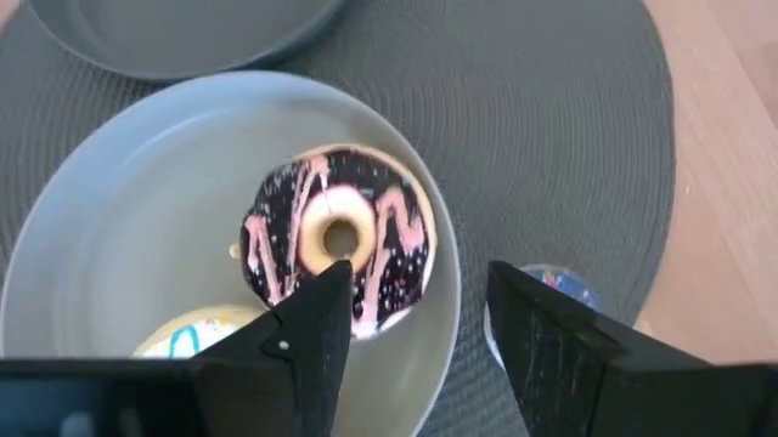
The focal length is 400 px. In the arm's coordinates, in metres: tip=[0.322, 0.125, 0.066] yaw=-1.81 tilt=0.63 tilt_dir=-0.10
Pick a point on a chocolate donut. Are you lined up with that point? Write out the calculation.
Chocolate donut: pixel (366, 231)
Where the gripper would land, going straight down: (428, 299)
Error right in the image ~ -0.024 m
Error up in the image ~ 0.026 m
Image right, in the arm's axes = (cos(yaw), sin(yaw)) = (cos(-1.81), sin(-1.81)) = (-0.237, -0.972)
Image up, in the arm's axes = (-sin(yaw), cos(yaw)) = (0.972, -0.237)
Move = error right * image right + error up * image up = -0.024 * (-0.237, -0.972) + 0.026 * (0.972, -0.237) = (0.031, 0.017) m
New position = tip + move = (0.322, 0.125) + (0.031, 0.017) = (0.353, 0.142) m
Length of the move = sqrt(0.031**2 + 0.017**2) = 0.035 m
Lined up (within 0.02 m)? 0.035 >= 0.02, so no
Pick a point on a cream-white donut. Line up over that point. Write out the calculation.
Cream-white donut: pixel (201, 334)
Where the gripper would land, going straight down: (428, 299)
Error right in the image ~ -0.086 m
Error up in the image ~ -0.014 m
Image right, in the arm's axes = (cos(yaw), sin(yaw)) = (cos(-1.81), sin(-1.81)) = (-0.237, -0.972)
Image up, in the arm's axes = (-sin(yaw), cos(yaw)) = (0.972, -0.237)
Move = error right * image right + error up * image up = -0.086 * (-0.237, -0.972) + (-0.014) * (0.972, -0.237) = (0.007, 0.087) m
New position = tip + move = (0.322, 0.125) + (0.007, 0.087) = (0.329, 0.212) m
Length of the move = sqrt(0.007**2 + 0.087**2) = 0.087 m
Lined up before the move (within 0.02 m)? 0.087 >= 0.02, so no
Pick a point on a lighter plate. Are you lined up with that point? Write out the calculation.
Lighter plate: pixel (111, 206)
Where the gripper would land, going straight down: (428, 299)
Error right in the image ~ -0.155 m
Error up in the image ~ 0.046 m
Image right, in the arm's axes = (cos(yaw), sin(yaw)) = (cos(-1.81), sin(-1.81)) = (-0.237, -0.972)
Image up, in the arm's axes = (-sin(yaw), cos(yaw)) = (0.972, -0.237)
Move = error right * image right + error up * image up = -0.155 * (-0.237, -0.972) + 0.046 * (0.972, -0.237) = (0.081, 0.140) m
New position = tip + move = (0.322, 0.125) + (0.081, 0.140) = (0.403, 0.265) m
Length of the move = sqrt(0.081**2 + 0.140**2) = 0.162 m
Lined up (within 0.02 m)? 0.162 >= 0.02, so no
